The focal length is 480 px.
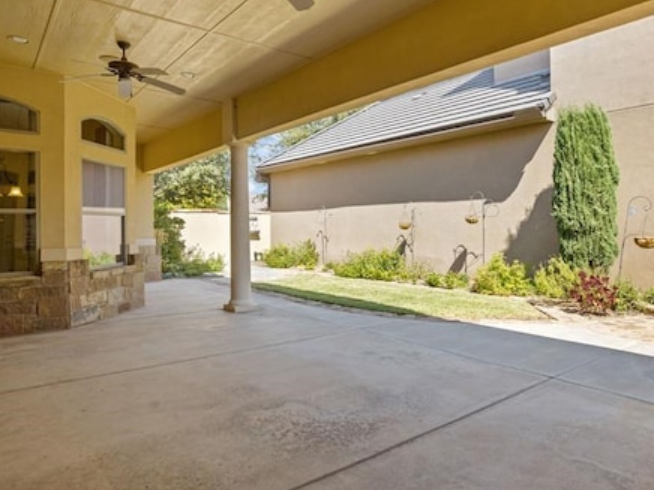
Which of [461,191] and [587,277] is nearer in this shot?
[587,277]

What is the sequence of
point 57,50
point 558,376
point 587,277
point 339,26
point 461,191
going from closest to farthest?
point 558,376 < point 339,26 < point 57,50 < point 587,277 < point 461,191

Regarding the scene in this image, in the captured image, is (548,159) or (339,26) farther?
(548,159)

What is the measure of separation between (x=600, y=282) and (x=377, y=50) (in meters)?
4.96

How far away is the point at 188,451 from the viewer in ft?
9.82

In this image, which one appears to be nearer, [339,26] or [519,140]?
[339,26]

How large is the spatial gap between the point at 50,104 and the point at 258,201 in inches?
821

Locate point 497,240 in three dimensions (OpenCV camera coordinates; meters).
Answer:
(3.58, -0.10, 9.67)

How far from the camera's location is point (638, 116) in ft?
24.7

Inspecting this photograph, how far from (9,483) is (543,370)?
3.94 m

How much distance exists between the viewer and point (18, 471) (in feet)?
9.41

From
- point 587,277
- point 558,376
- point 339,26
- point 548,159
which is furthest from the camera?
point 548,159

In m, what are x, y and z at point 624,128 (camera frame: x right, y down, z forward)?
(5.19, -2.04, 7.73)

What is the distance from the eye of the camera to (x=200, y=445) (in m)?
3.06

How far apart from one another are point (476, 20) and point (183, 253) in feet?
41.4

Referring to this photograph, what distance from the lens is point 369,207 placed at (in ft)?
42.6

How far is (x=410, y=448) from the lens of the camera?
113 inches

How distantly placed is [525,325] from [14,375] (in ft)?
18.6

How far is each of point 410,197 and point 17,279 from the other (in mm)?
8045

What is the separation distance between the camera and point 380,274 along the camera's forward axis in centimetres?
1178

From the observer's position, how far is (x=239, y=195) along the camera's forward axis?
8.00 meters

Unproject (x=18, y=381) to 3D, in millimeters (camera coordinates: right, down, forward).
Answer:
(-2645, 1179, 4537)

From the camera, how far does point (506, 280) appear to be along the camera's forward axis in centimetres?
889
